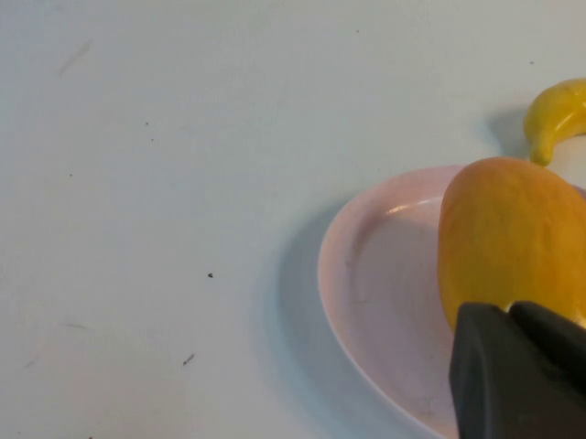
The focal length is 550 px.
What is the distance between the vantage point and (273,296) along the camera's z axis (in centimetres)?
27.6

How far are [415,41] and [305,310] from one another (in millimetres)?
330

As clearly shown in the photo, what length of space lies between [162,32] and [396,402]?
0.414 m

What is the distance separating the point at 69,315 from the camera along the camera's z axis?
0.879 feet

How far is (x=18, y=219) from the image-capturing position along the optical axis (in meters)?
0.319

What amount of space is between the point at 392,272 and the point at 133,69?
29.5 centimetres

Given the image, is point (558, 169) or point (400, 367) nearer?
point (400, 367)

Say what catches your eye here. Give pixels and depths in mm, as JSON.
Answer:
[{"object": "pink plate", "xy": [367, 293], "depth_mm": 275}]

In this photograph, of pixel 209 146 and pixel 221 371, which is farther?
pixel 209 146

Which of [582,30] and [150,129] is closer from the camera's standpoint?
[150,129]

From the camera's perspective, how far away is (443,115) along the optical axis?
40.7cm

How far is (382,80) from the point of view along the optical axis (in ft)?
1.471

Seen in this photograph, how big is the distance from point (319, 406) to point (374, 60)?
1.084ft

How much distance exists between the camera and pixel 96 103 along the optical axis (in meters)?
0.417

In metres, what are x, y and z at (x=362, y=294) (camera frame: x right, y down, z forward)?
(0.036, 0.033, 0.274)

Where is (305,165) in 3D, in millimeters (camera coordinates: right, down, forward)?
(10, -40, 359)

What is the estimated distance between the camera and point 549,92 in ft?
1.239

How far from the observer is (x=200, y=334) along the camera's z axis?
260 millimetres
